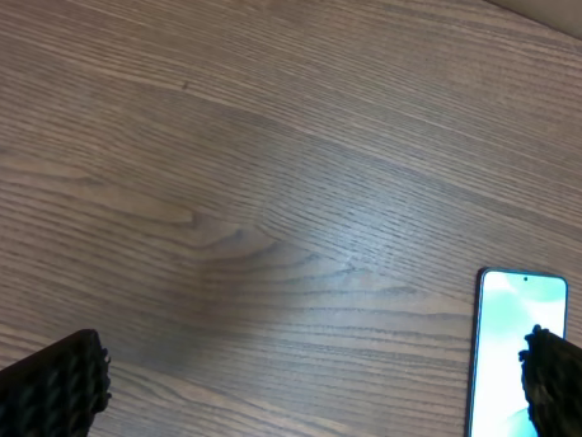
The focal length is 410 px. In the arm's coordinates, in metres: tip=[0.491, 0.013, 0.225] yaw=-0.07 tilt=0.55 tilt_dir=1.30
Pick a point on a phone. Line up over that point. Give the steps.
Phone: pixel (520, 296)
Going straight down, the gripper lands at: (266, 277)
Error right in the image ≈ 0.205 m
Error up in the image ≈ -0.014 m
Image right, in the arm's axes = (cos(yaw), sin(yaw)) = (cos(-0.07), sin(-0.07)) = (0.998, -0.070)
Image up, in the arm's axes = (-sin(yaw), cos(yaw)) = (0.070, 0.998)
Move = error right × image right + error up × image up = 0.205 × (0.998, -0.070) + (-0.014) × (0.070, 0.998) = (0.204, -0.028) m
New position = tip + move = (0.491, 0.013) + (0.204, -0.028) = (0.695, -0.015) m
Distance to move = √(0.204² + (-0.028)²) = 0.206 m
Lined up already (within 0.02 m)? 0.206 ≥ 0.02, so no
